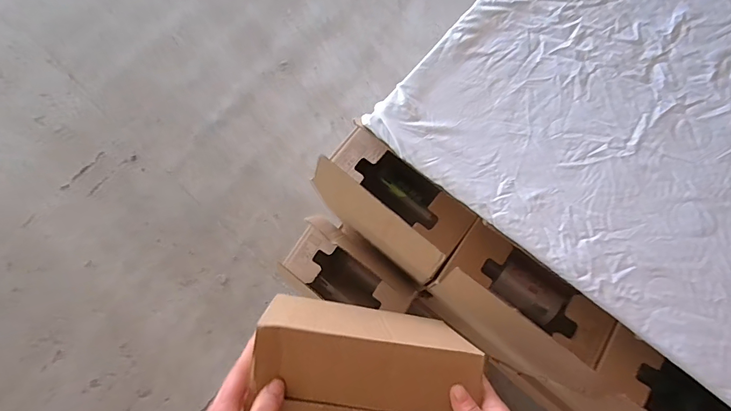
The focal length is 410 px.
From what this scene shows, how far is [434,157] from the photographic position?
1.764 ft

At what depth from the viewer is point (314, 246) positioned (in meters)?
0.75

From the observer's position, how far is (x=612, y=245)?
1.634 ft

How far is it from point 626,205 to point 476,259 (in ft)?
0.67

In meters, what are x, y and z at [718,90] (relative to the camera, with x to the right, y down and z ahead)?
(0.499, -0.162, 0.546)

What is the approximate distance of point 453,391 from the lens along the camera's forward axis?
1.282ft

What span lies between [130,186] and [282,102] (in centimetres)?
54.5

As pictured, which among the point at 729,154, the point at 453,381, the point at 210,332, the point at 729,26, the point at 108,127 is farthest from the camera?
the point at 108,127

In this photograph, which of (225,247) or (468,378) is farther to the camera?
(225,247)

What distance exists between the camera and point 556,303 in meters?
0.63

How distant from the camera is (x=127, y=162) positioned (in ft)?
4.49

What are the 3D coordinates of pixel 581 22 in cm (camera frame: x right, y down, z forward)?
(31.9, -27.0, 58.4)

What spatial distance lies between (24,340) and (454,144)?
1.38 metres

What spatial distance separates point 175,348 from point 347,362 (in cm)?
99.4

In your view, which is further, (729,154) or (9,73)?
(9,73)

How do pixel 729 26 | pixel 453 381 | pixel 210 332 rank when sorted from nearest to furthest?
pixel 453 381 → pixel 729 26 → pixel 210 332

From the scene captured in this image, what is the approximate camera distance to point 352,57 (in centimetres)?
141.6

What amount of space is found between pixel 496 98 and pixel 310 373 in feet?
1.39

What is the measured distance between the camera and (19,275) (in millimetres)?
1301

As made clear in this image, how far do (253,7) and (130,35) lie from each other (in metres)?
0.43

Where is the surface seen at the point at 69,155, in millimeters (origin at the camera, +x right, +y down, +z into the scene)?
(-948, -163, 1384)

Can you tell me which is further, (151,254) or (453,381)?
(151,254)

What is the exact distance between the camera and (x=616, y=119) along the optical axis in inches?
21.30
